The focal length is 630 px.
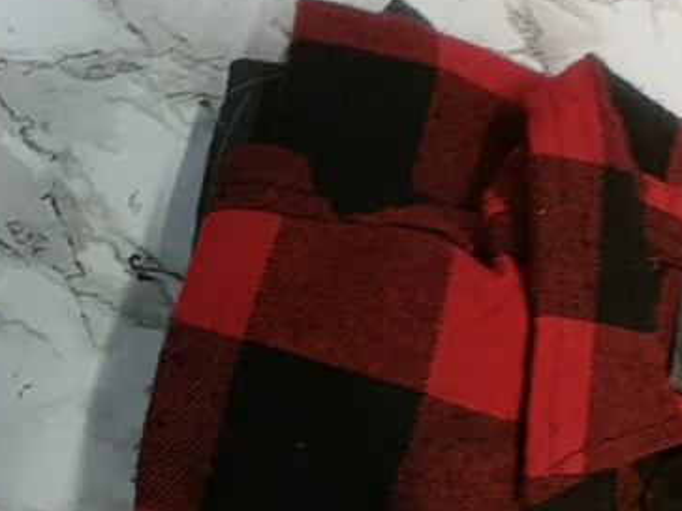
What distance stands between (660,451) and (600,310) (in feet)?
0.153

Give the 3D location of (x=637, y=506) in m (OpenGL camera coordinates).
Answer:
(0.085, -0.069, -0.156)

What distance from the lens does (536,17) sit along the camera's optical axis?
24.7 cm

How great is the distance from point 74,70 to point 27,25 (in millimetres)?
25

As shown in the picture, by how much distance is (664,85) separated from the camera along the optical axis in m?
0.267

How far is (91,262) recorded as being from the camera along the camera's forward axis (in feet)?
0.591

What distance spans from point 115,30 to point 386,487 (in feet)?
0.536

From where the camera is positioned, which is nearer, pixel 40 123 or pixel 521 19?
pixel 40 123

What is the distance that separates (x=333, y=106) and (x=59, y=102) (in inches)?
3.61

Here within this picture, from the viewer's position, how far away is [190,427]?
0.386 feet

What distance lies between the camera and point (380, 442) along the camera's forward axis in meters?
0.123

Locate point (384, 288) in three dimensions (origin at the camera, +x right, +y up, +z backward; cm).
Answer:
(0.9, -0.7, -13.0)

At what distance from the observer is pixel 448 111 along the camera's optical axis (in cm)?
16.3

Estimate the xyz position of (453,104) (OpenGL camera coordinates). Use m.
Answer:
(0.030, 0.040, -0.164)

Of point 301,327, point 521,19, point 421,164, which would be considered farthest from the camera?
point 521,19

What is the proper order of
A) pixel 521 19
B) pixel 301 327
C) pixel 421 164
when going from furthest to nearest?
pixel 521 19, pixel 421 164, pixel 301 327

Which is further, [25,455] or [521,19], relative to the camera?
[521,19]

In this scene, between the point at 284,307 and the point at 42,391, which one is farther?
the point at 42,391

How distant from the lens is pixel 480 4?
239 mm

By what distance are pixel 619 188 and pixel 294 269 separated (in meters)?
0.086

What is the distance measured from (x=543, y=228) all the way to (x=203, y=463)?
0.092m

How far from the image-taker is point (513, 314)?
0.460 feet

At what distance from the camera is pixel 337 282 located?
129 millimetres
